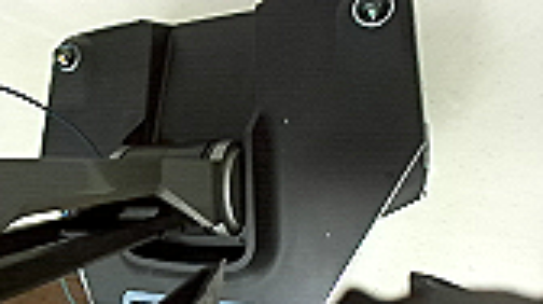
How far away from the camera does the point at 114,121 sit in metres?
0.499

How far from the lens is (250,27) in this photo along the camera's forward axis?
0.499 m

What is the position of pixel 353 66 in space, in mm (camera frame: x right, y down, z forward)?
(115, -119, 404)

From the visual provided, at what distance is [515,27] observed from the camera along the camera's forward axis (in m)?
0.592

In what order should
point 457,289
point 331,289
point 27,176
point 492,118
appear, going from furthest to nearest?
1. point 492,118
2. point 331,289
3. point 27,176
4. point 457,289

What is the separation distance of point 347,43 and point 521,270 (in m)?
0.575

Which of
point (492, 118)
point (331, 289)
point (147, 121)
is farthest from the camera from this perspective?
point (492, 118)

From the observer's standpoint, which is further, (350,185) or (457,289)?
(350,185)

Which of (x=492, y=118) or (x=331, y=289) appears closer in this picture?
(x=331, y=289)

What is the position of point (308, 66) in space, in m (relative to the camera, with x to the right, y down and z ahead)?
(0.054, -0.123, 0.417)

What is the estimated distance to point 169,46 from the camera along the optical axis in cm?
53.7

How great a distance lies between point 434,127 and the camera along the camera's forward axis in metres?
0.621

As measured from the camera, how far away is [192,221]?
0.308 metres

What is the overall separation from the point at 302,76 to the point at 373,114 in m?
0.112

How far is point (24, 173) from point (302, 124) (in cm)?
30.7

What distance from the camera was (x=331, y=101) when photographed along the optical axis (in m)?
0.404

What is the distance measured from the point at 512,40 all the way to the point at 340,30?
17.05 inches

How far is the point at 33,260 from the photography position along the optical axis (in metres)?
0.171

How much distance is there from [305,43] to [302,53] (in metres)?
0.015

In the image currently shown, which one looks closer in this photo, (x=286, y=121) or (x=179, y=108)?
(x=286, y=121)

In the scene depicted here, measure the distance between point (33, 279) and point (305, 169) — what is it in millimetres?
296

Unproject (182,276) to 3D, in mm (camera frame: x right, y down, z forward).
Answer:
(-124, 175, 410)

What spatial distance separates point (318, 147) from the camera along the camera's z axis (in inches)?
15.64
